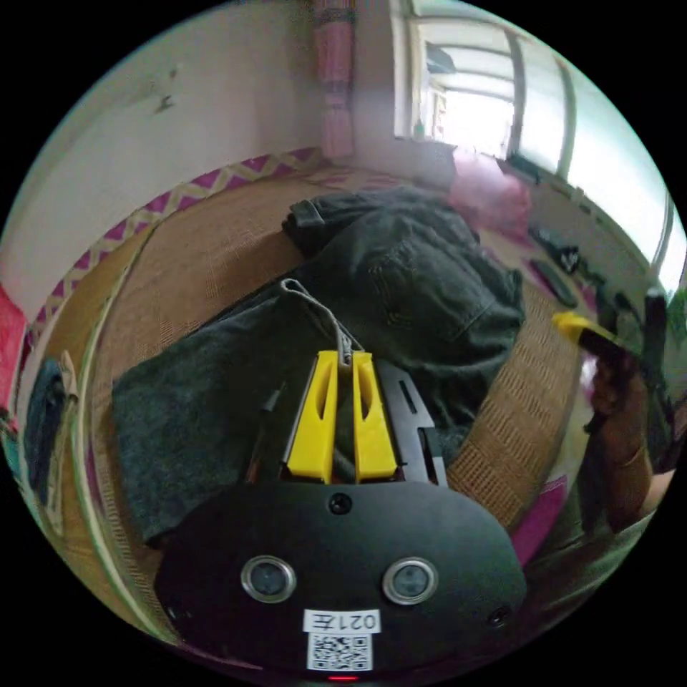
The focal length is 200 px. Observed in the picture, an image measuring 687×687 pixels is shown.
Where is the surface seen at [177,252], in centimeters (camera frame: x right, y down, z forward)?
(-62.8, -36.3, 54.3)

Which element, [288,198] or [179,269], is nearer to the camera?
[179,269]

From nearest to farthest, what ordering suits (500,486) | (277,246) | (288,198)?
(500,486), (277,246), (288,198)

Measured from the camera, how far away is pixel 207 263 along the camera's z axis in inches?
18.48

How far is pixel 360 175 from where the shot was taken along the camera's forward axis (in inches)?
46.41

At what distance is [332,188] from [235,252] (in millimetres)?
765

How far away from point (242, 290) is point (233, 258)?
17.2 centimetres

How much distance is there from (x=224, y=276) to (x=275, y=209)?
50.5 centimetres

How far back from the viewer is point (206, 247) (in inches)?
21.20

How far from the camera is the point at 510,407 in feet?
0.806

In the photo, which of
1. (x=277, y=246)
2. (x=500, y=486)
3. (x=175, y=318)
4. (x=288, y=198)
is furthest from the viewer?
(x=288, y=198)

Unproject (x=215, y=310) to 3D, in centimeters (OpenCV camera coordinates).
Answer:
(-26.7, -8.2, 35.9)

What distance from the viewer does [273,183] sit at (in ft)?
3.670

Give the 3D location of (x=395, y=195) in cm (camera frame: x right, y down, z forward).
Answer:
(15.2, -48.2, 50.8)

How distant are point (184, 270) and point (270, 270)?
311mm

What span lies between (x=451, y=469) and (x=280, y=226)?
0.763 meters

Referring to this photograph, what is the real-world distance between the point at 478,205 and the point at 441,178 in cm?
58.4

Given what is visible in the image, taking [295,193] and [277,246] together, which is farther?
[295,193]

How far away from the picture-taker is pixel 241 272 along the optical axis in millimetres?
430

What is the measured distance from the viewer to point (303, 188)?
929 millimetres

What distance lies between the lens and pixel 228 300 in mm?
375

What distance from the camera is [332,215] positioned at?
43.9cm

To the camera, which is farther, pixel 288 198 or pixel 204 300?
pixel 288 198
